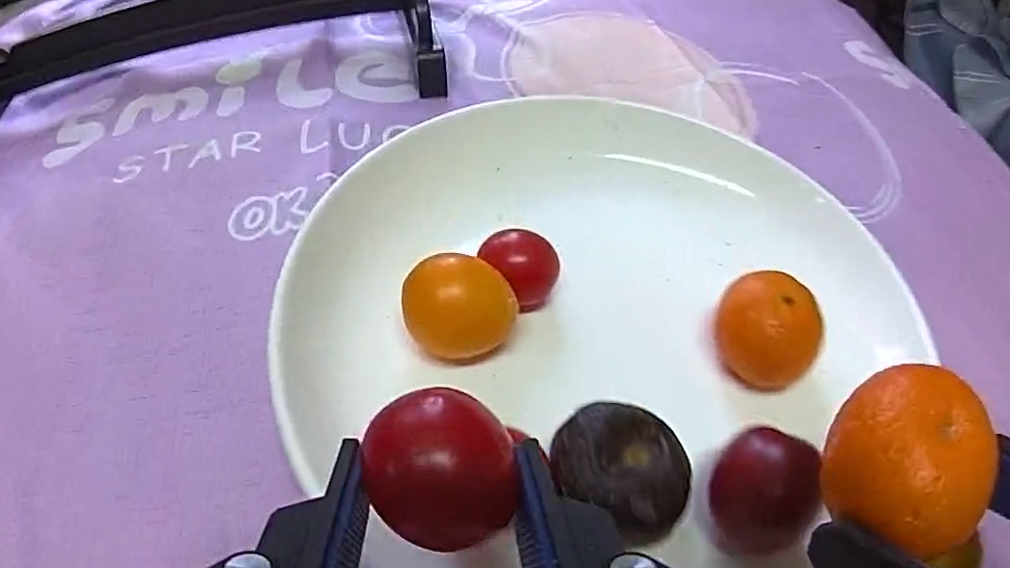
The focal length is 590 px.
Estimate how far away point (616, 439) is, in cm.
16.4
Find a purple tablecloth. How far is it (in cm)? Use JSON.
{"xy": [11, 354], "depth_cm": 21.8}
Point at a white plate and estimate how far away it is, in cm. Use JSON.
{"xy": [639, 180], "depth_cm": 26.6}
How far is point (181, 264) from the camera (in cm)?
24.8
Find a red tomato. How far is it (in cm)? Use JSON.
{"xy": [440, 469], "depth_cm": 10.4}
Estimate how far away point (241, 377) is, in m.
0.215
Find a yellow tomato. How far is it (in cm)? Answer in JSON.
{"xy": [458, 307], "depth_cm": 19.3}
